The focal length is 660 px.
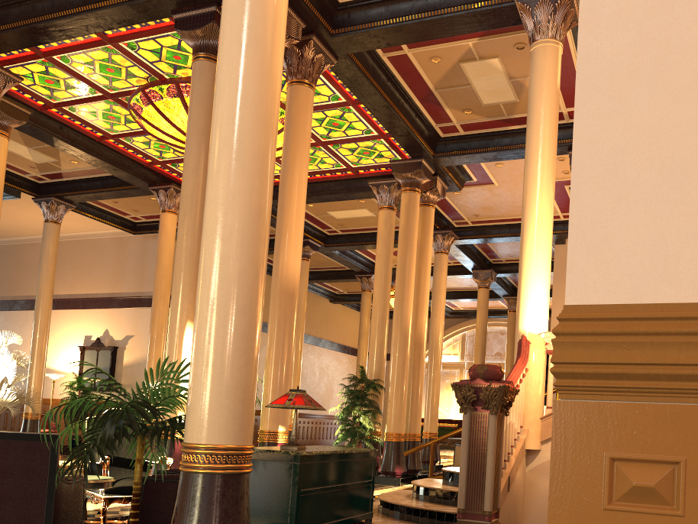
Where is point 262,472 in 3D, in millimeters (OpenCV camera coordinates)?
(-566, 1390, 4329)

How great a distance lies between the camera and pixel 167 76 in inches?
437

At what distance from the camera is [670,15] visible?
1.45 m

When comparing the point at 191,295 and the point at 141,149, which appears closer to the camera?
the point at 191,295

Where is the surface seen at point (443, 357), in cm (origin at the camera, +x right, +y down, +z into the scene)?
(423, 419, 2920)

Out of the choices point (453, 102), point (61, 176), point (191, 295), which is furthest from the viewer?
point (61, 176)

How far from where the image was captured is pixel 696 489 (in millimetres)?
1162

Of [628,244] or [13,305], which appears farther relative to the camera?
[13,305]

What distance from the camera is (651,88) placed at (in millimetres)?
1423

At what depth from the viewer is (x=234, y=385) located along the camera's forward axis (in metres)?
3.42

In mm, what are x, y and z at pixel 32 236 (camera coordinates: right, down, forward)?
(-9736, -669, 22097)

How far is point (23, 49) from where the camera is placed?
35.3ft

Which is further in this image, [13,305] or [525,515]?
[13,305]

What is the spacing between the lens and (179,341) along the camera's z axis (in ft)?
26.1

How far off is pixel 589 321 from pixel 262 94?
2.81m

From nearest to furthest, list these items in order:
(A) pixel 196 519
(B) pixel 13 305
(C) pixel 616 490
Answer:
(C) pixel 616 490, (A) pixel 196 519, (B) pixel 13 305

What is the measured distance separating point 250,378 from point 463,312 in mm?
25749

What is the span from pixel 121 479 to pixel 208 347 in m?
3.07

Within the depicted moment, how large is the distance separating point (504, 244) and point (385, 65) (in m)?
9.39

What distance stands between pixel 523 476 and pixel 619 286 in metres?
5.84

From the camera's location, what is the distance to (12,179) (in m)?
16.2

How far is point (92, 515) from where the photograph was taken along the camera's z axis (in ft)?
21.7

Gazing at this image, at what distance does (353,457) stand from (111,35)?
7.64 meters
